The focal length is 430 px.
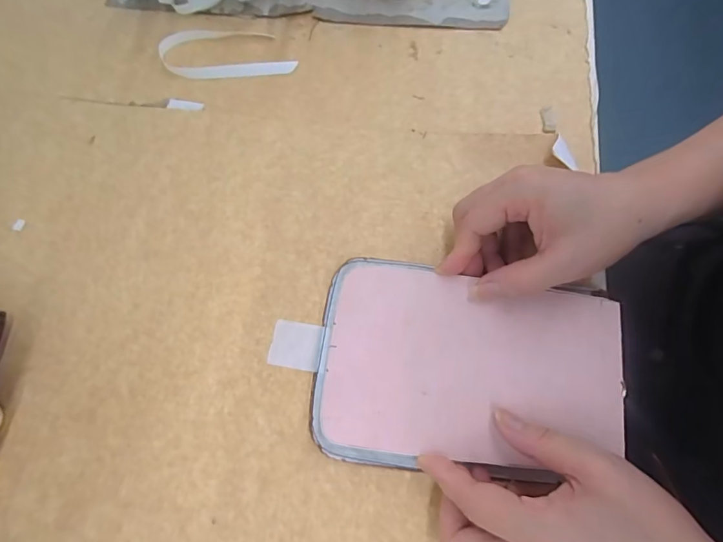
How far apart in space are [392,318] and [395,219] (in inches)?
3.14

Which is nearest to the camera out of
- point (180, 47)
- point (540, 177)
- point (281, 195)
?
point (540, 177)

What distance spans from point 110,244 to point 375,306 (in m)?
0.201

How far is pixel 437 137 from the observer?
0.340 meters

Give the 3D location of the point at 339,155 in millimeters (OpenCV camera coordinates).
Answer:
(-18, -91, 342)

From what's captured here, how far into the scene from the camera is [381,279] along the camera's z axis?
0.963 ft

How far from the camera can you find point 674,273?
13.43 inches

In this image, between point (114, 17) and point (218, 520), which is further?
point (114, 17)

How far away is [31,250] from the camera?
1.048 feet

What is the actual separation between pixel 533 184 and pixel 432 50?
0.189 m

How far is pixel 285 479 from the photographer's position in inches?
10.55

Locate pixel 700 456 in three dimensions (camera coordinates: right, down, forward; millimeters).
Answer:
(223, 122, 286)

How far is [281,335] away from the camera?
0.296 meters

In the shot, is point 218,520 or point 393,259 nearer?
point 218,520

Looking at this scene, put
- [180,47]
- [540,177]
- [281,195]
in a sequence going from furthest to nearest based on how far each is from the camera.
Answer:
[180,47]
[281,195]
[540,177]

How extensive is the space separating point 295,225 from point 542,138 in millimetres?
195

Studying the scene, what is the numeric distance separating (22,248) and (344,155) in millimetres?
249

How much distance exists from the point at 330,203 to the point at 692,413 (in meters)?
0.295

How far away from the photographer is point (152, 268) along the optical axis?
31.3 centimetres

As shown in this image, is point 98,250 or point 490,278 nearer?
point 490,278

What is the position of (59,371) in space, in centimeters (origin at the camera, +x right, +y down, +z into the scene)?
(-20.4, 6.8, 29.2)

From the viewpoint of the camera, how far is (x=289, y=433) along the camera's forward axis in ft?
0.908

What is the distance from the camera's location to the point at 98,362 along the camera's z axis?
293mm
